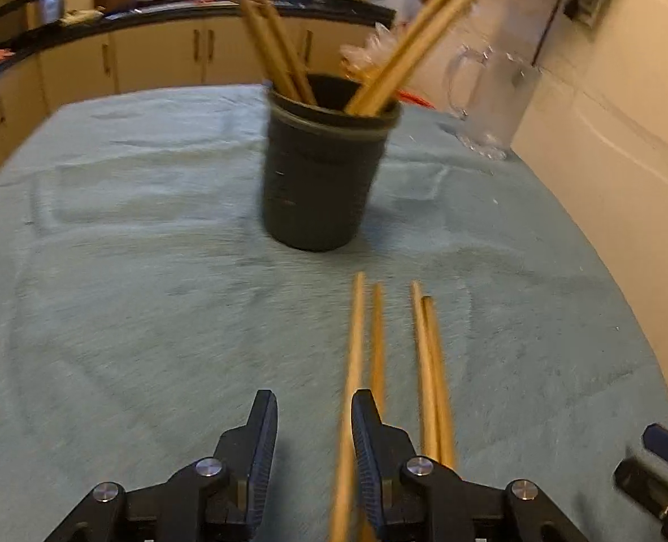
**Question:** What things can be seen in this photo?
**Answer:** There are wooden sticks, a dark cup-shaped container, a clear mug or jug, cabinets in the background and black gripper fingers.

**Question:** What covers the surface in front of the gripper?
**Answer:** A blue-grey cloth

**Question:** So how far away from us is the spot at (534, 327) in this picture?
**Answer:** 228 millimeters

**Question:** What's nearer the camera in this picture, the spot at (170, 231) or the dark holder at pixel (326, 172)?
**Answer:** the dark holder at pixel (326, 172)

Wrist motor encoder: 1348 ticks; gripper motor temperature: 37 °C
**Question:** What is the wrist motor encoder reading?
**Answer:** The wrist motor encoder reads 1348 ticks.

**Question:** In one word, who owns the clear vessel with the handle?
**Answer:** Unknown

